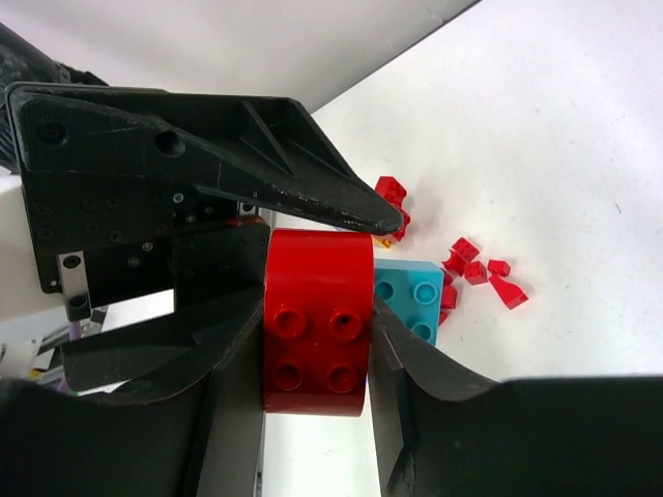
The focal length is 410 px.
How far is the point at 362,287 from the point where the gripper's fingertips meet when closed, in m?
0.036

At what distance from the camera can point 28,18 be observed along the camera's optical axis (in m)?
0.645

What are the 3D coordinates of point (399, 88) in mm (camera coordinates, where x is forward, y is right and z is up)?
(610, 98, 244)

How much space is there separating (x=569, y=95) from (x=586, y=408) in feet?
1.596

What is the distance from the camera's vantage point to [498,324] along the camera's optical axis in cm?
37.3

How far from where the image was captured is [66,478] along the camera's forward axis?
0.132 feet

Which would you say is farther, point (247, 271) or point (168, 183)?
point (247, 271)

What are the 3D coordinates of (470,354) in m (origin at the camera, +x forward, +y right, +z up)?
(0.377, 0.127, -0.095)

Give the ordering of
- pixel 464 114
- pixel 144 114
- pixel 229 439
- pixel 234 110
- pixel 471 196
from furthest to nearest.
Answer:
pixel 464 114 → pixel 471 196 → pixel 234 110 → pixel 144 114 → pixel 229 439

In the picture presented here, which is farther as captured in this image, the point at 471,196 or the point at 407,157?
the point at 407,157

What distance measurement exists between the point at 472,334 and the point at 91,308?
31.8 centimetres

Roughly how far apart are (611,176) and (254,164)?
14.04 inches

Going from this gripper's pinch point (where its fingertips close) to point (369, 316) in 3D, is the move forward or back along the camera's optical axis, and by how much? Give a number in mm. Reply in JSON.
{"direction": "back", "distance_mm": 31}

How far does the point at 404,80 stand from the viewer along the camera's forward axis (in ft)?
2.003

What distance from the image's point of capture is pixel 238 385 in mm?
94

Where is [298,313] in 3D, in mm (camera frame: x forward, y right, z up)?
(116, -10, -17)

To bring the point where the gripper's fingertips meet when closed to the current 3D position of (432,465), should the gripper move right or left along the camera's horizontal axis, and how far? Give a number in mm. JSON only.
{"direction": "right", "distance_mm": 20}

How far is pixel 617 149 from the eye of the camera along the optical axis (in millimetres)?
370

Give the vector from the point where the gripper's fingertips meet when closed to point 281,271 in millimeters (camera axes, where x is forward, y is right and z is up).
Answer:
(-30, -10, 13)

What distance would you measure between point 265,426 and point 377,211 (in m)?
0.437

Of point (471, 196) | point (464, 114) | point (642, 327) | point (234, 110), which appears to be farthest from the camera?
point (464, 114)

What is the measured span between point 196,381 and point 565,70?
0.510 metres

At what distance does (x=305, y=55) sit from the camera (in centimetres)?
73.8

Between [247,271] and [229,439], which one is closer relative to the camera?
[229,439]

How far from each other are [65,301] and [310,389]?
11.6cm

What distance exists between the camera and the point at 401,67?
629 mm

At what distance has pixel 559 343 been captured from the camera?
335 millimetres
